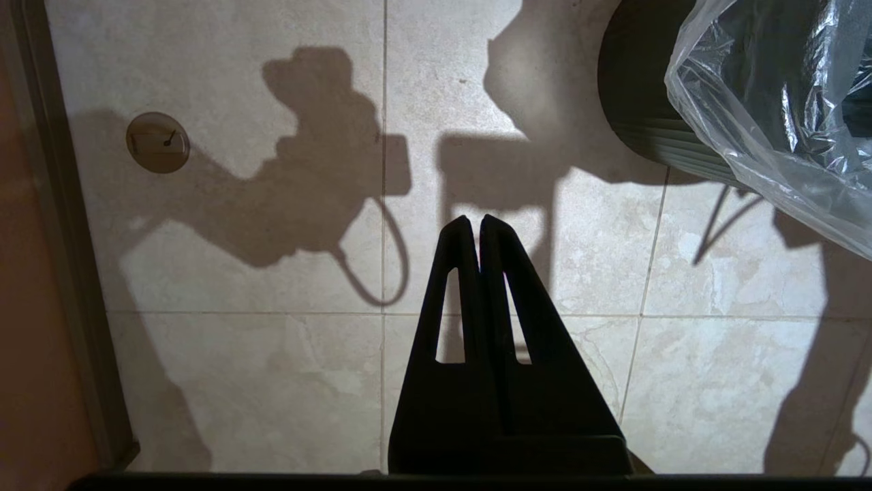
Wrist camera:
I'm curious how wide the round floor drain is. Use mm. 59
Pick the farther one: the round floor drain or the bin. round floor drain
